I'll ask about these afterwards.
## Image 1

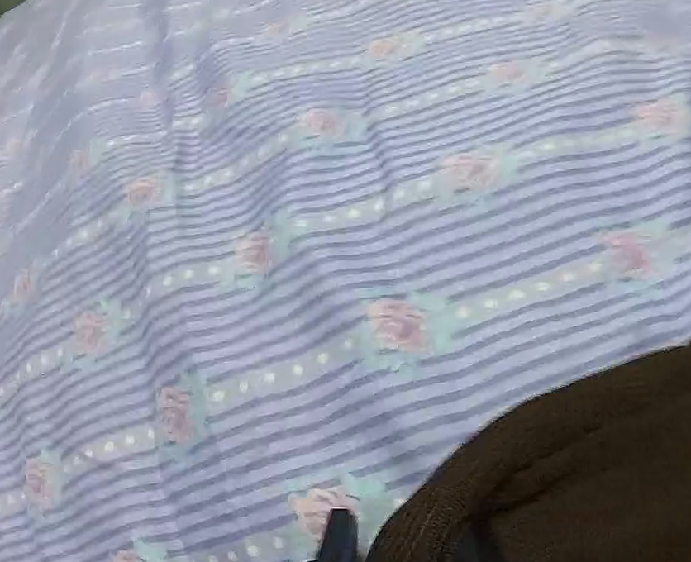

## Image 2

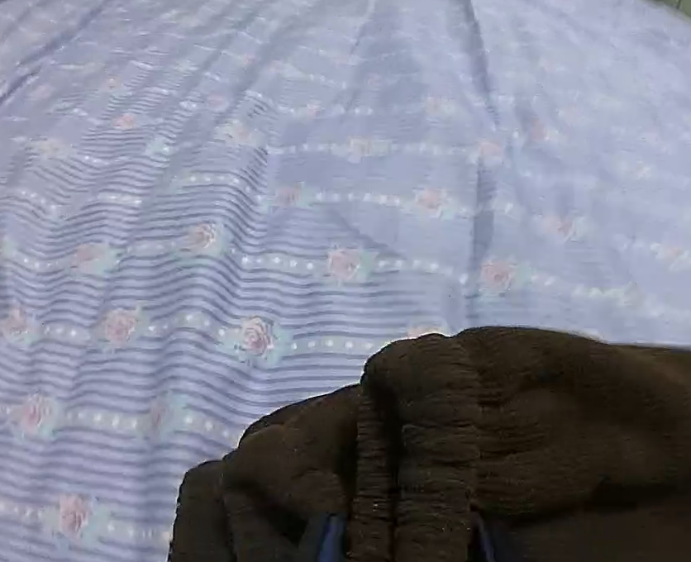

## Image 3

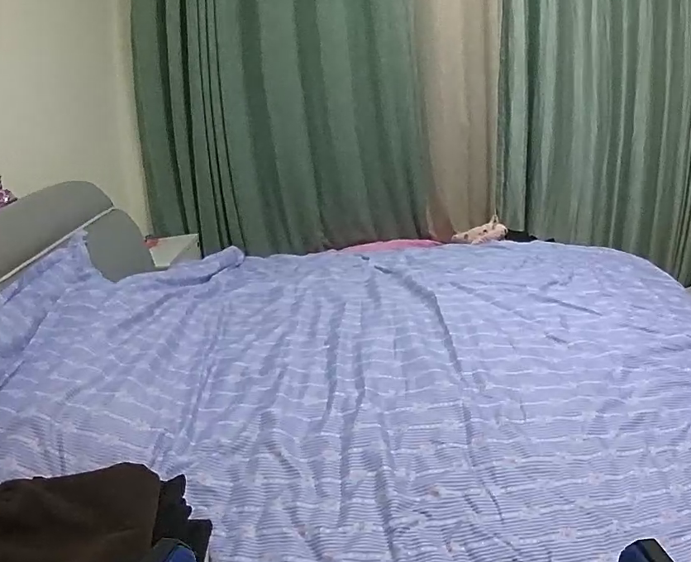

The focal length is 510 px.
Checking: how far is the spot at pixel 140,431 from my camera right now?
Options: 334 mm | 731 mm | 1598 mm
731 mm
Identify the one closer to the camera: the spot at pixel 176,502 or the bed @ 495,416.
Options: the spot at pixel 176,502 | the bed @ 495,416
the spot at pixel 176,502
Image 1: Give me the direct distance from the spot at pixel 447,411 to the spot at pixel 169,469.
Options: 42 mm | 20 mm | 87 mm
87 mm
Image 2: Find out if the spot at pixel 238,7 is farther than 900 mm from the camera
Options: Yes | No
No
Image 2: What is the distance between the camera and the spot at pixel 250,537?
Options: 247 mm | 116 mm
116 mm
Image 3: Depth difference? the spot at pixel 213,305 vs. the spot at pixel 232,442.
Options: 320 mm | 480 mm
480 mm
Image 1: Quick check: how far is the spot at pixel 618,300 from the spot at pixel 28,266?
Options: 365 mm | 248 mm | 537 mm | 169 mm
248 mm
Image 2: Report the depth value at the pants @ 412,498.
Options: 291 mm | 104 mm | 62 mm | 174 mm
104 mm
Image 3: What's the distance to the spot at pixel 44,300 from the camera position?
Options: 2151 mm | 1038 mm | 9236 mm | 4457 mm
1038 mm
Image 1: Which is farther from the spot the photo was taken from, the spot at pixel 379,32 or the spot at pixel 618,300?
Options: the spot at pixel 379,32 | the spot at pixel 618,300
the spot at pixel 379,32
